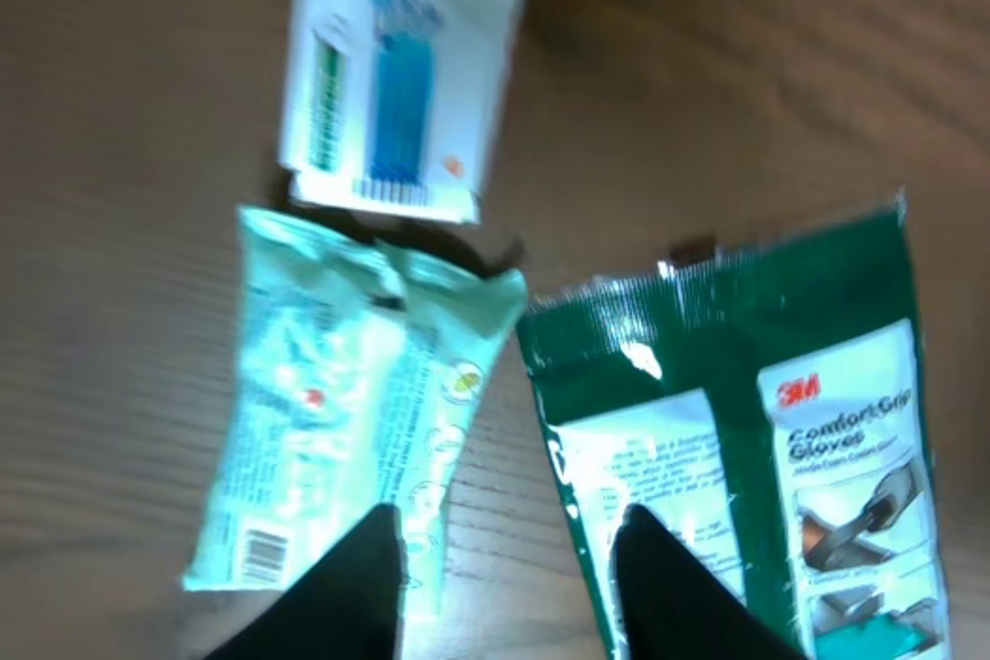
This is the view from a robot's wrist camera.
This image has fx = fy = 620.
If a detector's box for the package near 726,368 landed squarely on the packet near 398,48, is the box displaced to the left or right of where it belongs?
left
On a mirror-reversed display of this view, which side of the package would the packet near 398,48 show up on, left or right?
right
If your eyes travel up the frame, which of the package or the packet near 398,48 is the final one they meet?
the packet
